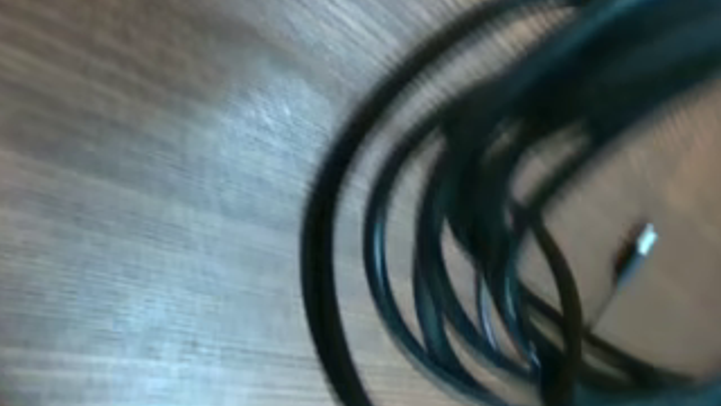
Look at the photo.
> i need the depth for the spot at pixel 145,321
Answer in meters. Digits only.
0.20
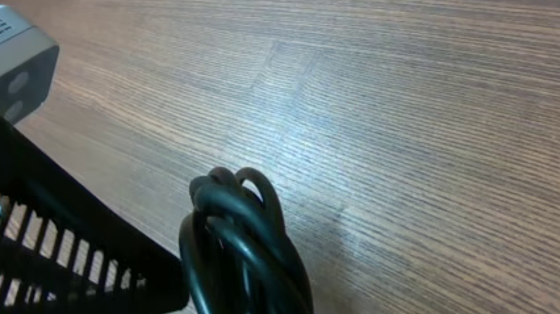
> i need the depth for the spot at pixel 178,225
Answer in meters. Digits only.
0.29
